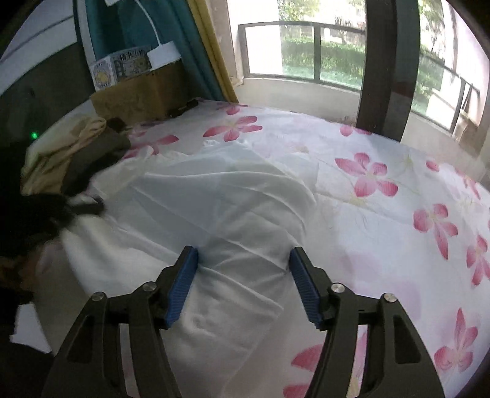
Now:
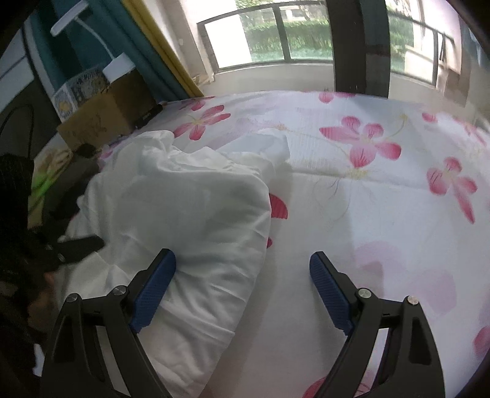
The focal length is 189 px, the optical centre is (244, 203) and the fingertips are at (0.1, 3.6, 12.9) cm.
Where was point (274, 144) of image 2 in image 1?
[308, 167]
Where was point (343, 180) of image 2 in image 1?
[345, 204]
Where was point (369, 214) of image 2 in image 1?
[359, 234]
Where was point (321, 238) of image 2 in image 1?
[320, 245]
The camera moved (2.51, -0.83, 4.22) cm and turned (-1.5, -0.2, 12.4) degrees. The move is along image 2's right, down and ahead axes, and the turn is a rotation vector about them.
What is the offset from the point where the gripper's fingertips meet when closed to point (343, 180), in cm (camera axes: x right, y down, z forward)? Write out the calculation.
In image 1: (345, 204)
Lens distortion: too large to triangulate
Depth by eye ≈ 15.2 cm
Right of the camera ≈ 8.9 cm
Down from the camera ≈ -2.1 cm
From the fingertips = (right, down, depth) - fingertips = (8.9, -2.1, 15.2) - (0.1, 3.6, 12.9) = (8.8, -5.7, 2.3) cm
Is that point where the fingertips would close? no
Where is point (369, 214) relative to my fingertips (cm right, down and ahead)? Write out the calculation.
In image 1: (359, 234)
Lens distortion: too large to triangulate
Depth by eye ≈ 12.5 cm
Right of the camera ≈ 9.8 cm
Down from the camera ≈ 0.9 cm
From the fingertips = (right, down, depth) - fingertips = (9.8, 0.9, 12.5) - (0.1, 3.6, 12.9) = (9.7, -2.7, -0.4) cm
Is that point where the fingertips would close? no
